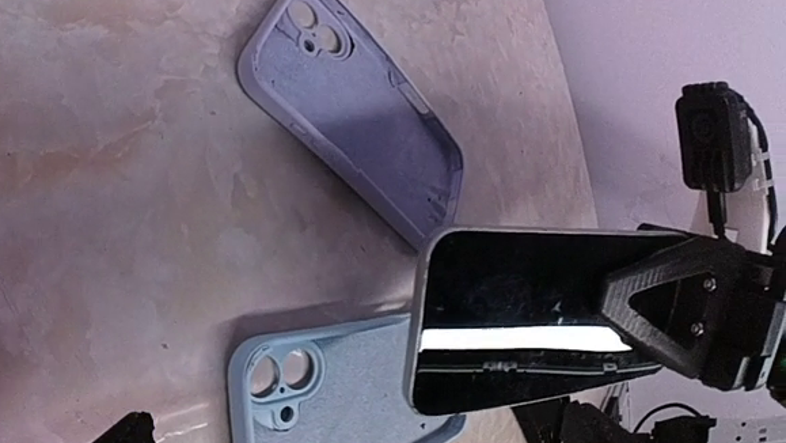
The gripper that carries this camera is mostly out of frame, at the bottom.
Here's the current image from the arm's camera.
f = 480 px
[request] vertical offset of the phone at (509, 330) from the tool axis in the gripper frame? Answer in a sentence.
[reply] You'd move 29 mm down.
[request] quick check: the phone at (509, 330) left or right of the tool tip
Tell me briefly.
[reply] Right, I think.
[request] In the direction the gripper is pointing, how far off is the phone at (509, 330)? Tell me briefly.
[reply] Close to 67 mm.
